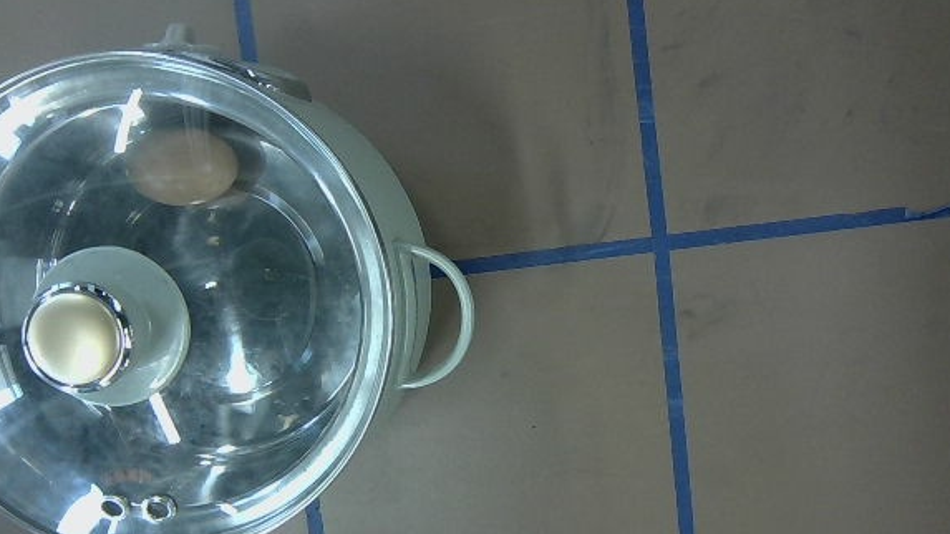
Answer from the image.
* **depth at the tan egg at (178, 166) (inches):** 16.3
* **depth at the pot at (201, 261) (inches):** 17.3
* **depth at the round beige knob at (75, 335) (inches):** 11.8
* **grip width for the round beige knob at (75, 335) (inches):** 1.6
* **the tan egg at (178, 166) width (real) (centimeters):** 4.0
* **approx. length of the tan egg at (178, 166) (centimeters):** 6.0
